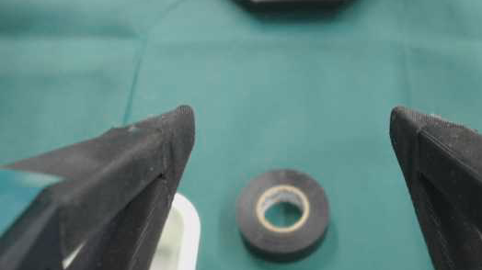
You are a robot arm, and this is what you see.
> Edge to edge, how wide is the black tape? Report lengths in mm. Answer in JSON.
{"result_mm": 65}
> Give the depth of the black tape relative to the camera. Report lengths in mm. Answer in JSON.
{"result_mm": 404}
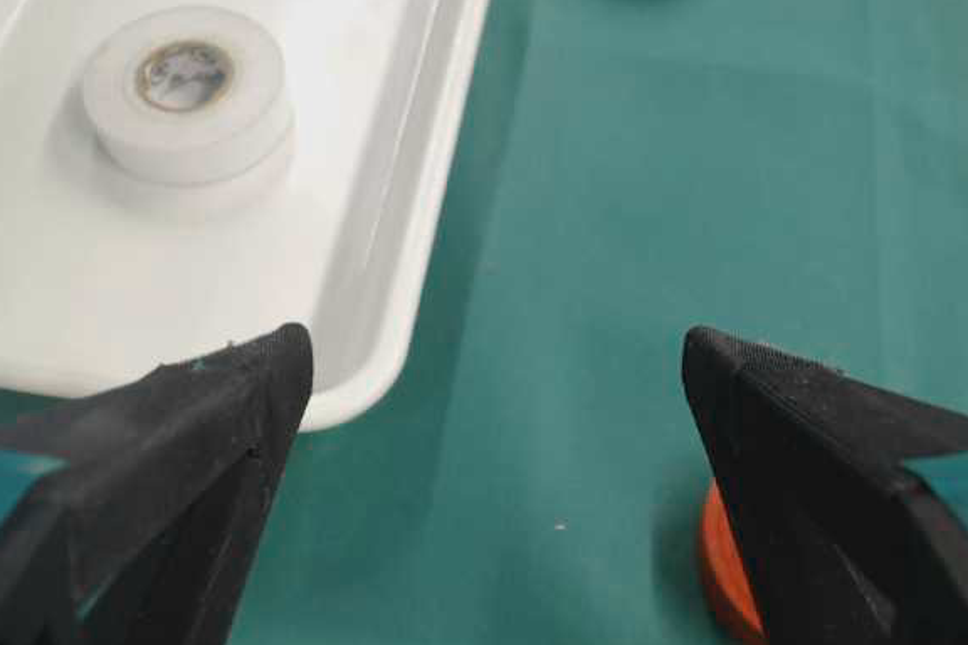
> Edge to edge, how wide is the white tape roll @ [185, 96]? Report lengths in mm. Answer in JSON.
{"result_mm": 73}
> Give the depth of the white tape roll @ [185, 96] relative to the camera. Report lengths in mm. Answer in JSON.
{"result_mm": 408}
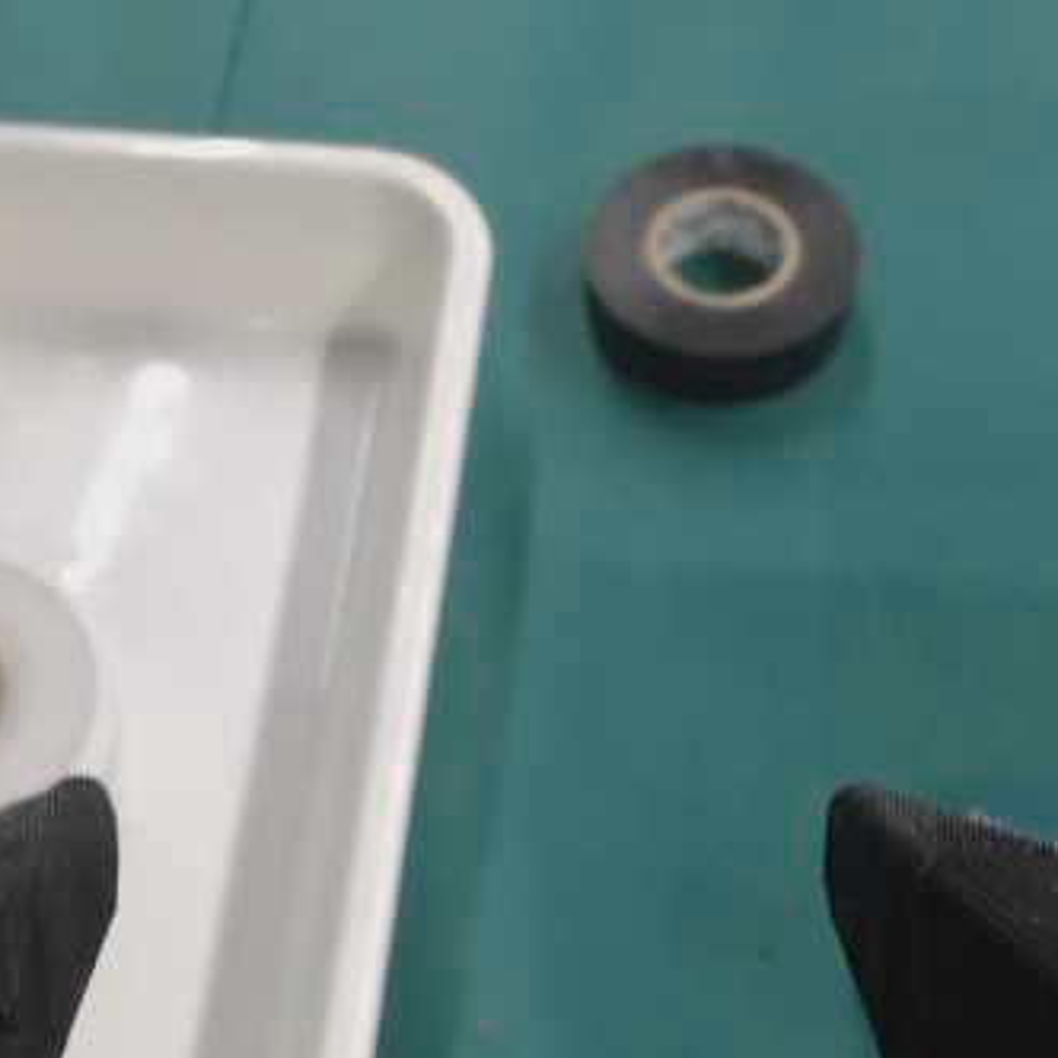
> Give the depth of the black tape relative to the camera. Report lengths in mm. Answer in JSON.
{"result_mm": 507}
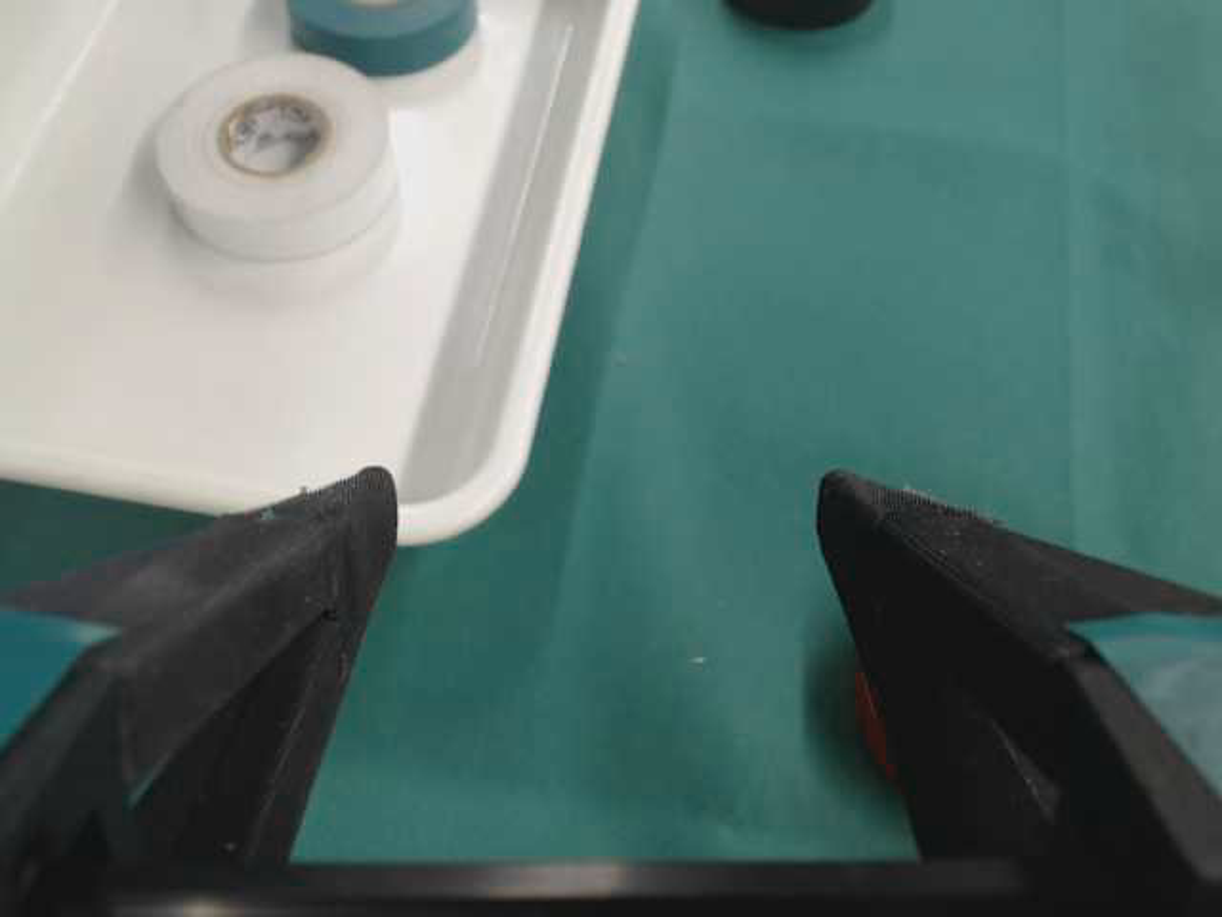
> Give the depth of the white tape roll relative to the camera. Report lengths in mm. Answer in JSON.
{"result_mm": 408}
